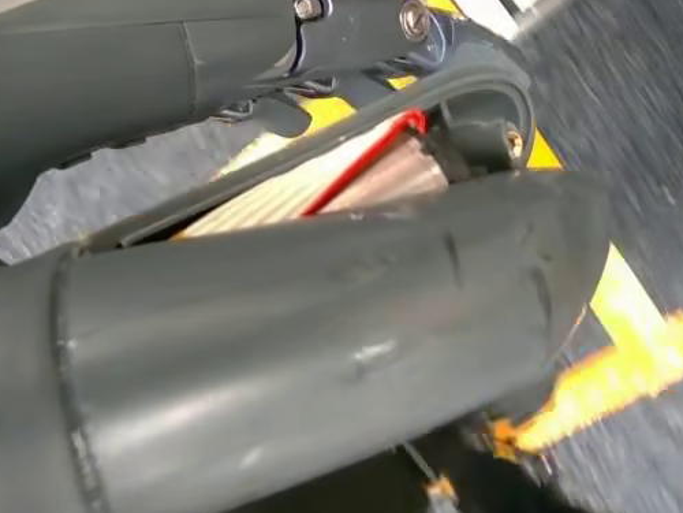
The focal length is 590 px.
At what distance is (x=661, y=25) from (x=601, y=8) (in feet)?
0.23

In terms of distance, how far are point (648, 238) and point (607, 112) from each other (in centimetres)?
15.9

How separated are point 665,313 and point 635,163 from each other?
0.624 ft

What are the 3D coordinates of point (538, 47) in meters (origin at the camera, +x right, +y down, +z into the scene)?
(0.231, -0.244, 0.665)

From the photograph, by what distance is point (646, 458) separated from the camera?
750 millimetres

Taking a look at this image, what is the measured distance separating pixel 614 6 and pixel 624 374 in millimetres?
446

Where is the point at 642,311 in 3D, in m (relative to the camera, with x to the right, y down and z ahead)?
(0.373, 0.068, 0.709)

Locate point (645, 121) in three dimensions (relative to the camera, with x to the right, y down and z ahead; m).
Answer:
(0.355, -0.158, 0.661)

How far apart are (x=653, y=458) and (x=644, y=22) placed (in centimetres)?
54.4

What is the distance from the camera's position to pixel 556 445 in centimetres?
76.5

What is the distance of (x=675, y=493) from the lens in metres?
0.76

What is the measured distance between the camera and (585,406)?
2.452ft

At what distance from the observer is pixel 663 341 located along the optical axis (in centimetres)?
71.3

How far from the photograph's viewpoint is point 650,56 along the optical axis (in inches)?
25.45

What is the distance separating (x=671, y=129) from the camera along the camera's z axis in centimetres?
65.8

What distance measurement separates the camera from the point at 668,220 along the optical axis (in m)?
0.68

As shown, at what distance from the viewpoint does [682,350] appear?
0.71 metres
